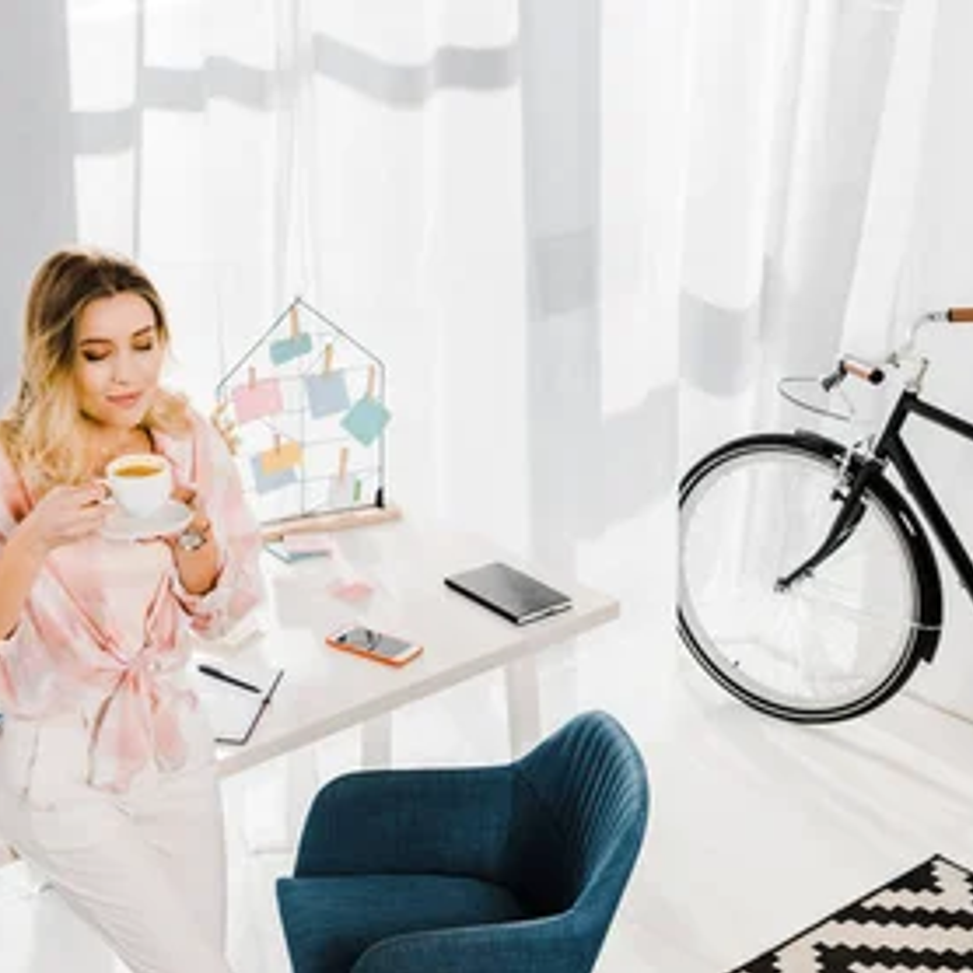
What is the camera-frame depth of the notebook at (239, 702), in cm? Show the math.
Opposite edges: (222, 659), (222, 746)
Real size across the view: about 12.5 cm
Size in pixels = 746 - 659 = 87 px
Focal length: about 2130 px
Distance = focal length * real size / size in pixels = 2130 * 12.5 / 87 = 306.0 cm
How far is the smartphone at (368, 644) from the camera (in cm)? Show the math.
Opposite edges: (333, 634), (415, 658)
Real size across the view: about 12.8 cm
Size in pixels = sqrt((415 - 333)^2 + (658 - 634)^2) = 85 px
Distance = focal length * real size / size in pixels = 2130 * 12.8 / 85 = 320.8 cm
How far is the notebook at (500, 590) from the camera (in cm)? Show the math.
Opposite edges: (444, 580), (572, 605)
Real size across the view: about 20.2 cm
Size in pixels = sqrt((572 - 444)^2 + (605 - 580)^2) = 130 px
Distance = focal length * real size / size in pixels = 2130 * 20.2 / 130 = 331.0 cm
